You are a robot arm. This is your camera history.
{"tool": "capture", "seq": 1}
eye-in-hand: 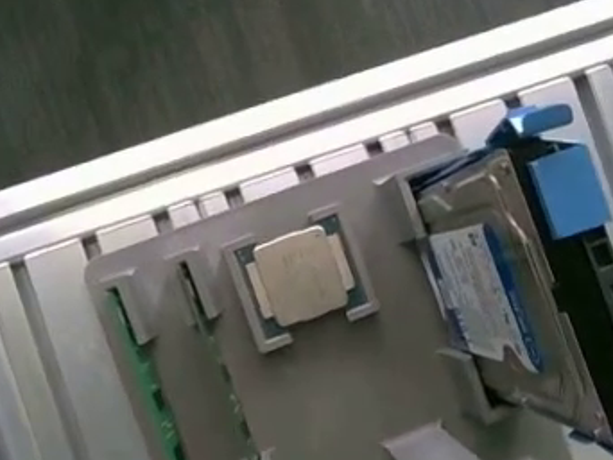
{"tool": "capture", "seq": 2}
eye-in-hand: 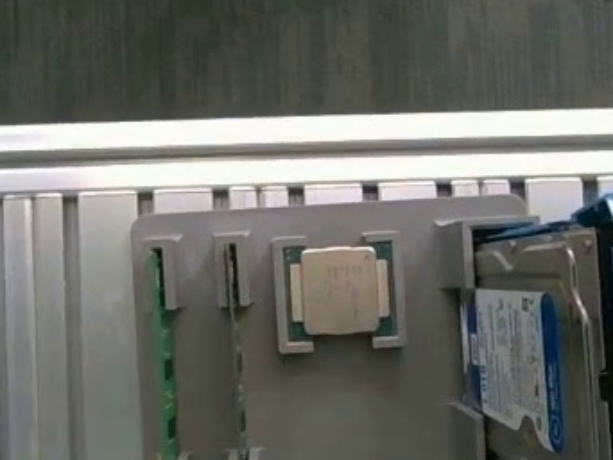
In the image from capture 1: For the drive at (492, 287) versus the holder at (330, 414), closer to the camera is the drive.
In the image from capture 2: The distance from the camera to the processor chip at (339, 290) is 35.5 cm.
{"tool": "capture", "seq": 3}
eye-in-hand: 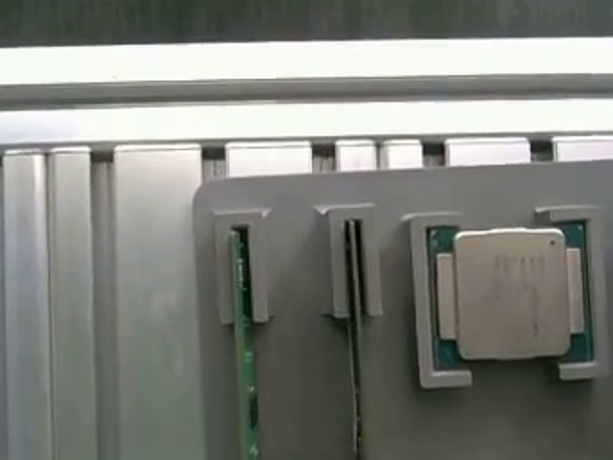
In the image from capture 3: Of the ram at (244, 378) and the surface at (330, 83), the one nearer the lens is the ram at (244, 378).
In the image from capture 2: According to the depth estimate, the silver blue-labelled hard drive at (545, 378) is 26.4 cm from the camera.
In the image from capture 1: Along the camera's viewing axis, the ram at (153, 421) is 33.7 cm out.
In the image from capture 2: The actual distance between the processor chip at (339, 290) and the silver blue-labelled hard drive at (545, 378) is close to 11.8 cm.
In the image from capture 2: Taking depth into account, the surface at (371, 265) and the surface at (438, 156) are 7.6 cm apart.
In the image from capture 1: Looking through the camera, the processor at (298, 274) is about 35.4 cm away.
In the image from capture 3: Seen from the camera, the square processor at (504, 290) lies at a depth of 23.6 cm.
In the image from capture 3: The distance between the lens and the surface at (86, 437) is 24.2 cm.
